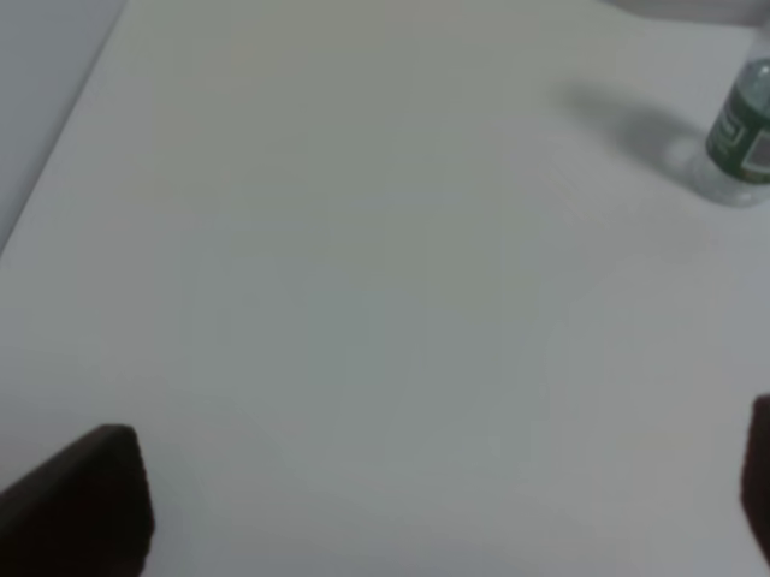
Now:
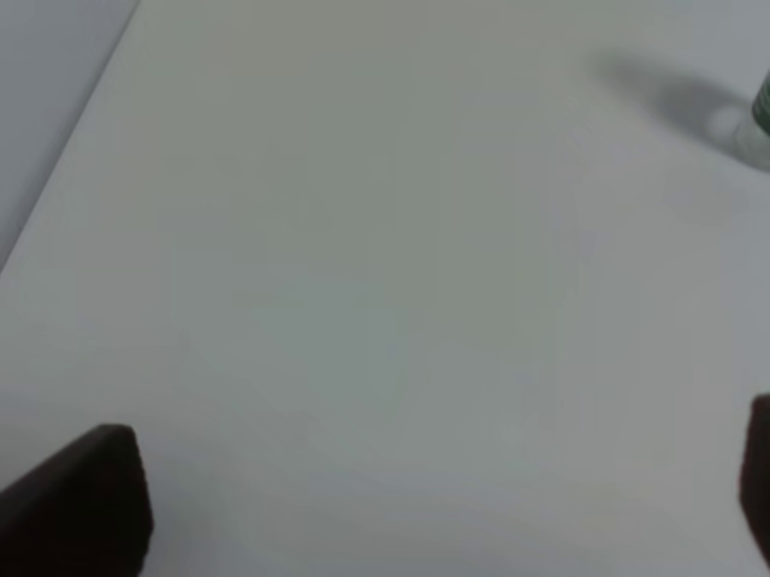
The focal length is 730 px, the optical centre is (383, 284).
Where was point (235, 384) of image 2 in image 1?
[208, 413]
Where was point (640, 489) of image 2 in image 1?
[593, 515]
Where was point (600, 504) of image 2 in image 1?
[556, 529]
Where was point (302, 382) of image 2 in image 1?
[274, 411]
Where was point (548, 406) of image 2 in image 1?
[508, 434]
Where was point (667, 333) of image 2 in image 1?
[621, 362]
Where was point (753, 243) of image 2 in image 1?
[704, 273]
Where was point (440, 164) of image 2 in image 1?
[409, 192]
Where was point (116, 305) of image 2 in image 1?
[91, 334]
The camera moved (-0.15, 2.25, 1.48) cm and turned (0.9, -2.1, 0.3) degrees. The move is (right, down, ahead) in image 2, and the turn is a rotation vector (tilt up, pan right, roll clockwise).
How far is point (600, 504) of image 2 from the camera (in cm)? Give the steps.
Match in image 1: (556, 529)
Lens distortion: small
Corrected for the turn = (556, 529) rotated by (-0.9, 2.1, -0.3) degrees = (587, 543)
Shift in y = 543 - 504 = 39 px
Pixels from centre = 543 - 284 = 259 px
Depth = (focal length · move down - pixels from centre · move ahead) / shift = (730 · 2.25 - 259 · 1.48) / 39 = (1642.5 - 383.32) / 39 = 1259.18 / 39 = 32.3 cm
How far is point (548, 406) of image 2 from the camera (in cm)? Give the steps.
Match in image 1: (508, 434)
Lens distortion: small
Corrected for the turn = (508, 434) rotated by (-0.9, 2.1, -0.3) degrees = (537, 446)
Shift in y = 446 - 406 = 40 px
Pixels from centre = 446 - 284 = 162 px
Depth = (focal length · move down - pixels from centre · move ahead) / shift = (730 · 2.25 - 162 · 1.48) / 40 = (1642.5 - 239.76) / 40 = 1402.74 / 40 = 35.1 cm
